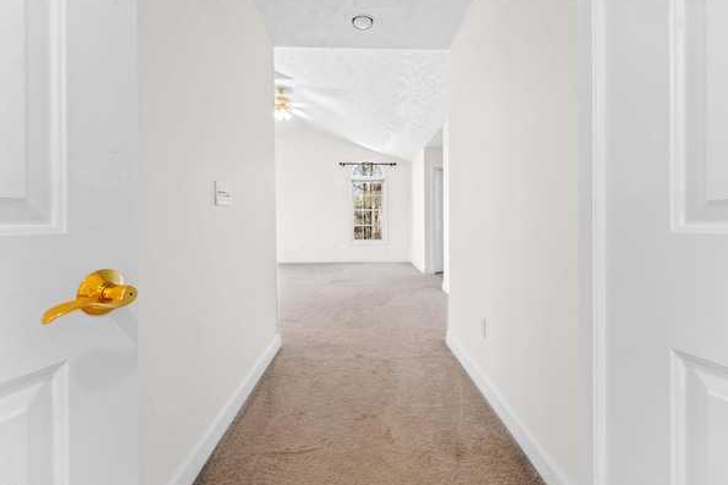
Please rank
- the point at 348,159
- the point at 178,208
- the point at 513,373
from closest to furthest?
the point at 178,208 < the point at 513,373 < the point at 348,159

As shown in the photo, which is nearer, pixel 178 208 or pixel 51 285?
pixel 51 285

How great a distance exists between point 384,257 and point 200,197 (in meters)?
7.50

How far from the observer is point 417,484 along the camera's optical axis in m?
1.39

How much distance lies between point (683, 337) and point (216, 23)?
198 centimetres

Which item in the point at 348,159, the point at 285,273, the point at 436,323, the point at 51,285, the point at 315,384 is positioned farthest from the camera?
the point at 348,159

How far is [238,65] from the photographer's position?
199cm

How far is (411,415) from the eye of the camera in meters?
1.86

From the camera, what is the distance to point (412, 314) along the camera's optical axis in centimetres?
387

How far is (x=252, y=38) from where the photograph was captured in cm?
221

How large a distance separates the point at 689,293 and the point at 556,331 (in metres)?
0.85

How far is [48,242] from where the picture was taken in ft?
1.53

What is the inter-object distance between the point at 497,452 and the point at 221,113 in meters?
1.95

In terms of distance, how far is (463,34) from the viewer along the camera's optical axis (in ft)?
7.66

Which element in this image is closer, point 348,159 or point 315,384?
point 315,384

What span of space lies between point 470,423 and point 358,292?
3.40 metres

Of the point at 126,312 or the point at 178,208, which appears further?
the point at 178,208

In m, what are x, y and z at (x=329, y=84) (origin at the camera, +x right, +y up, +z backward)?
(-0.45, 2.05, -4.77)

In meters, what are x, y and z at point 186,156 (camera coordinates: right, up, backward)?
(-0.67, 0.32, -1.39)

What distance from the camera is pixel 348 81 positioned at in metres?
4.44

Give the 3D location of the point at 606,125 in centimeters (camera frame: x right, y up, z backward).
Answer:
(42, 20, -63)

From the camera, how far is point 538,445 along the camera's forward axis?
1431mm

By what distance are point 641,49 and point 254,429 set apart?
1.93 metres
